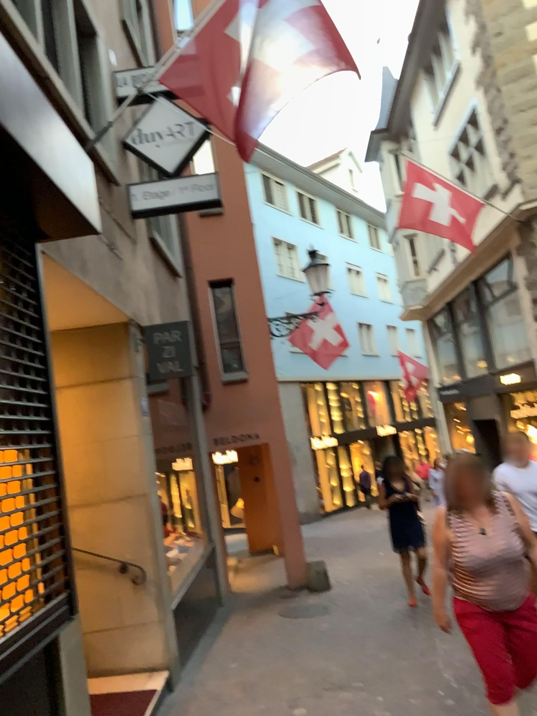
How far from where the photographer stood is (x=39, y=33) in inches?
145

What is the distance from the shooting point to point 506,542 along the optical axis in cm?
297

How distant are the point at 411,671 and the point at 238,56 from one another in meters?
4.64

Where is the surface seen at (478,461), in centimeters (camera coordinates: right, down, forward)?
(111, 58, 315)

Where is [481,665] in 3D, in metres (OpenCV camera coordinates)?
(1.07, 1.59, 3.01)

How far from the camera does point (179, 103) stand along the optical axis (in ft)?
14.6

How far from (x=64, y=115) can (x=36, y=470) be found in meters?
1.75

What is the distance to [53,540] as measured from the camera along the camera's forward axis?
277 cm

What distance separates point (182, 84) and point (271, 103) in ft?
3.36

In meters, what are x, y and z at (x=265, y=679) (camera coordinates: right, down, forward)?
(-0.01, 2.55, 4.65)

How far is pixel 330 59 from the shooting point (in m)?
3.87

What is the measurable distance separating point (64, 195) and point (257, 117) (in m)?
1.57

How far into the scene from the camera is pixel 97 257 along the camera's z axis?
14.2 ft

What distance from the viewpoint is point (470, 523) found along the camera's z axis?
3092 millimetres

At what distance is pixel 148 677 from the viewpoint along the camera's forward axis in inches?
168

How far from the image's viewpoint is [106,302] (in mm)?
4484
